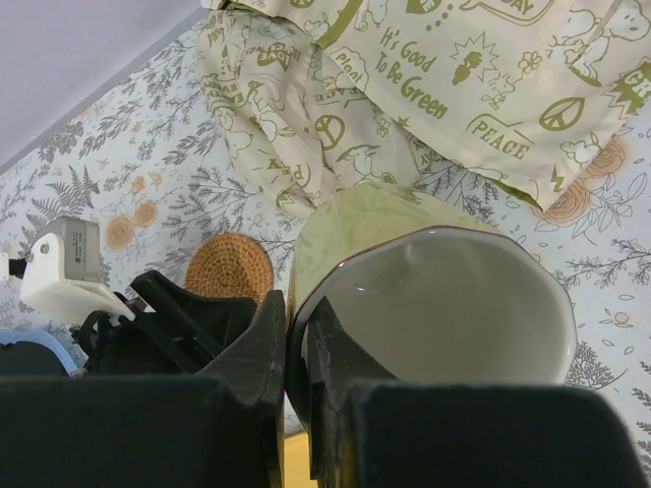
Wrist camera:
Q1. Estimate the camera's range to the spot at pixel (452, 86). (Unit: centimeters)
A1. 33.1cm

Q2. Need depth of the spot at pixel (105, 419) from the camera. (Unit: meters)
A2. 0.031m

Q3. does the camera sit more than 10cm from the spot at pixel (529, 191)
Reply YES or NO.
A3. YES

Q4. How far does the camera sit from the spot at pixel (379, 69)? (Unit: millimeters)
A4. 344mm

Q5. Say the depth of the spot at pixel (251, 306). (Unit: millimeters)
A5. 367mm

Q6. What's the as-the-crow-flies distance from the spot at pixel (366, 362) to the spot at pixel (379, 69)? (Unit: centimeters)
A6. 30.4cm

